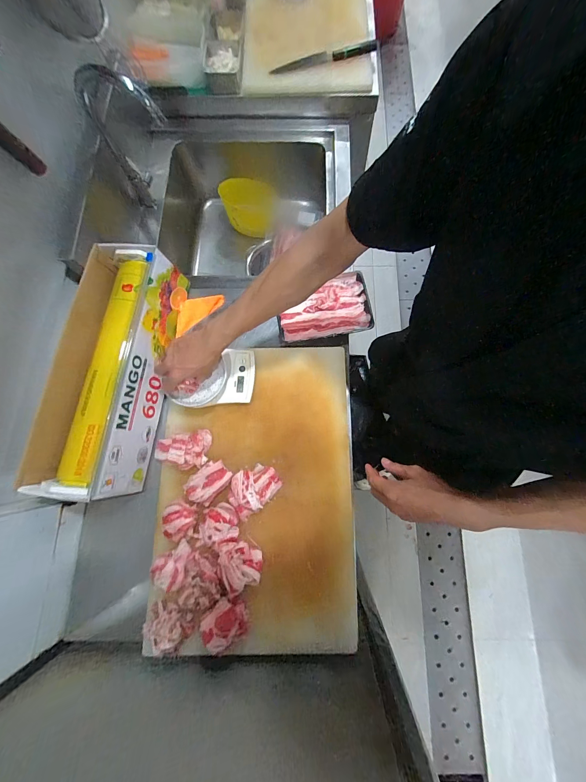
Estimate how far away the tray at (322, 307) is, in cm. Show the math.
Opposite edges: (279, 319), (368, 300)
Physical size ≈ 22.1 cm
Size in the image = √((368 − 279)² + (319 − 300)²) = 91 px
Focal length ≈ 300 px
Depth = focal length × physical size ÷ size in the image = 300 × 22.1 ÷ 91 = 72.9 cm
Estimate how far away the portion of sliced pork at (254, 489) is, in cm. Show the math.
Opposite edges: (229, 504), (277, 472)
Physical size ≈ 11.5 cm
Size in the image = √((277 − 229)² + (504 − 472)²) = 58 px
Depth = focal length × physical size ÷ size in the image = 300 × 11.5 ÷ 58 = 59.5 cm
